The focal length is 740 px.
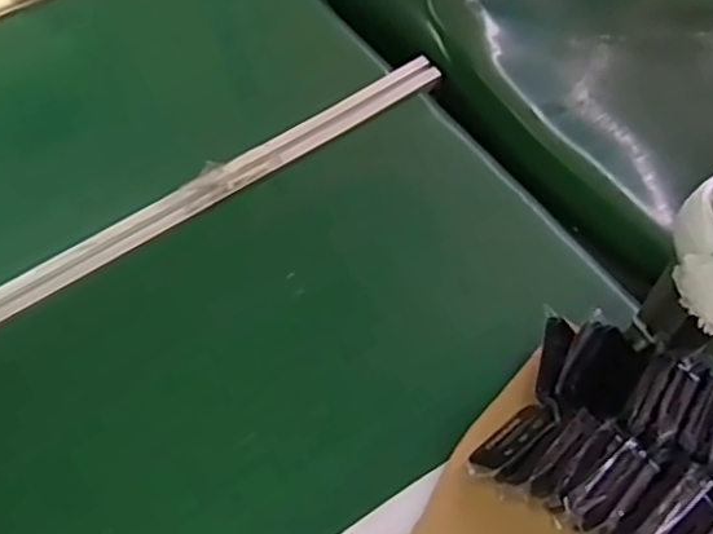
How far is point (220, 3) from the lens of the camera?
3.617 ft

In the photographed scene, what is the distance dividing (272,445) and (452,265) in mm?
293

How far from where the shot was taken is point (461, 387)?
2.445 ft

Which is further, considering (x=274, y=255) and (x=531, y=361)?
(x=274, y=255)

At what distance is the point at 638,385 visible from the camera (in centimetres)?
65.7

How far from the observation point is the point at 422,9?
3.467 ft

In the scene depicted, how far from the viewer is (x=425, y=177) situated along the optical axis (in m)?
0.910

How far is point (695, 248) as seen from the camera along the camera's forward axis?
0.558 metres

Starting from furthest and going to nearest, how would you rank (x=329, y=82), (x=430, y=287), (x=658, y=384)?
(x=329, y=82) → (x=430, y=287) → (x=658, y=384)

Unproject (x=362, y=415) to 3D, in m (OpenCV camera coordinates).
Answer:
(0.007, 0.150, 0.732)

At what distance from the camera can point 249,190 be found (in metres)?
0.889

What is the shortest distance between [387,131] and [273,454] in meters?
0.442

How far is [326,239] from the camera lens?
2.832ft

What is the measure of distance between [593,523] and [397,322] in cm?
29.4

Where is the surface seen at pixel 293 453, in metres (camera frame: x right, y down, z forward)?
(-0.061, 0.181, 0.701)

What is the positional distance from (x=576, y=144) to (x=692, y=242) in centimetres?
43.5

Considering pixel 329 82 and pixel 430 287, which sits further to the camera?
pixel 329 82

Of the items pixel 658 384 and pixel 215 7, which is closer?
pixel 658 384

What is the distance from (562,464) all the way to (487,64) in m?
0.563

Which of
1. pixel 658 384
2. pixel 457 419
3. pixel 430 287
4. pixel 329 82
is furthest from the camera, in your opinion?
pixel 329 82

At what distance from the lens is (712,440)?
2.097ft

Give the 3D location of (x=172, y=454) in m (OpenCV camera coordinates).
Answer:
(-0.170, 0.175, 0.674)

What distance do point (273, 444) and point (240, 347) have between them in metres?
0.110
